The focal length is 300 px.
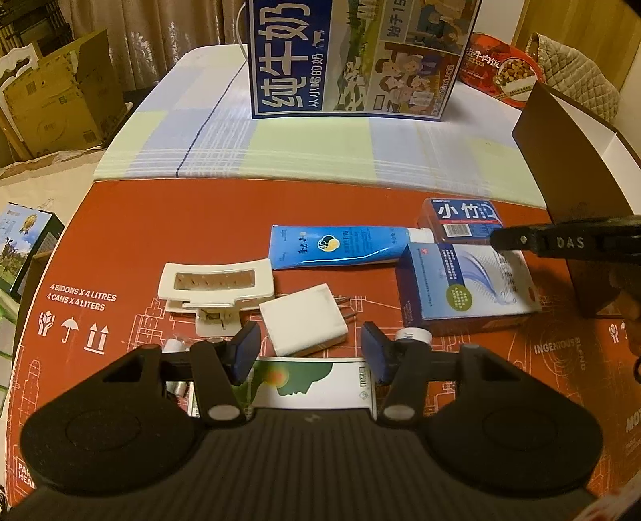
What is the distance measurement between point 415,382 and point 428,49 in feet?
1.238

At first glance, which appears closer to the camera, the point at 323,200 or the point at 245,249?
the point at 245,249

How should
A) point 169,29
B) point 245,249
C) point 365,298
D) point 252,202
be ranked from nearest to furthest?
1. point 365,298
2. point 245,249
3. point 252,202
4. point 169,29

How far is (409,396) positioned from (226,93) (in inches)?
18.18

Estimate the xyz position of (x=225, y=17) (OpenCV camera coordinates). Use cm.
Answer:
(-39.0, -107.1, 99.1)

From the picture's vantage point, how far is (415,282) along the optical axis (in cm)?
20.0

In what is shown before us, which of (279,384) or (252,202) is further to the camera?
(252,202)

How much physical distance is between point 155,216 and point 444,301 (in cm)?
26.9

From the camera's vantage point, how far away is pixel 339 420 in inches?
2.30

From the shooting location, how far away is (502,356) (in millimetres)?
206

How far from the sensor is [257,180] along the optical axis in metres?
0.300

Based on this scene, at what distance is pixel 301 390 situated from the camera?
163 millimetres

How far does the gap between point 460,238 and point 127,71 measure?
1.777 meters

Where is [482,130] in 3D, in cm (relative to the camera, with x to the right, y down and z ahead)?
(27.3, -19.9, 39.4)

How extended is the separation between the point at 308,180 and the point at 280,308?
0.156 m

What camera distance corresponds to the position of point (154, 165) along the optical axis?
0.307 metres

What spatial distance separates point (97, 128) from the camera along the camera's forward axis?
2.568 ft

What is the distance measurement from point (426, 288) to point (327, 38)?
0.284m

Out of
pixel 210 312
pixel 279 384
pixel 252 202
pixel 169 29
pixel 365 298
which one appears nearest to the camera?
pixel 279 384

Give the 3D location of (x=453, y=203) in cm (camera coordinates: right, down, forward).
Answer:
(13.2, -4.8, 25.7)

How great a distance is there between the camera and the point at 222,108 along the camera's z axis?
0.373 meters

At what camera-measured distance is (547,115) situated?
0.967ft
